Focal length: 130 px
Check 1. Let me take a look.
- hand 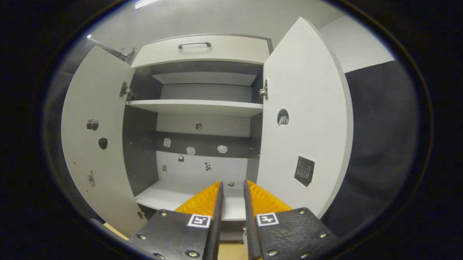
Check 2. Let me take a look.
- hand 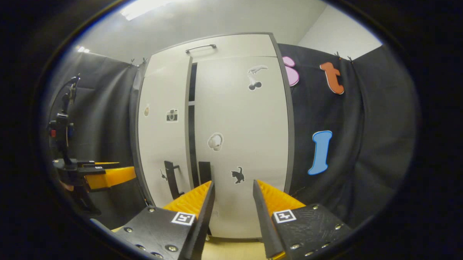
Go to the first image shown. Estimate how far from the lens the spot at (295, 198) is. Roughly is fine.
138mm
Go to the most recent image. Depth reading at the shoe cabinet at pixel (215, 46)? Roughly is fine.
346mm
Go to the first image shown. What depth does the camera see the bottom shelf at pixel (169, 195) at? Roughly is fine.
454mm
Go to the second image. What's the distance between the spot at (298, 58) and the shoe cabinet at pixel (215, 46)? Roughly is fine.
558mm
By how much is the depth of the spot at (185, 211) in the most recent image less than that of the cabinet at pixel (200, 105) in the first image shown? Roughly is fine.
285mm
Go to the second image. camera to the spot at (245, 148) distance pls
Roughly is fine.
322mm
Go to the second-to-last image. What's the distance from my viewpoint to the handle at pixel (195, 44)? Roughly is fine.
322mm
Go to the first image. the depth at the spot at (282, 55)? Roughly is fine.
207mm
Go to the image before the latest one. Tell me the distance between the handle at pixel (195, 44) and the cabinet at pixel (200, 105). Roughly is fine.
253mm
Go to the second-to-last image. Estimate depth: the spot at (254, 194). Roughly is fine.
106mm
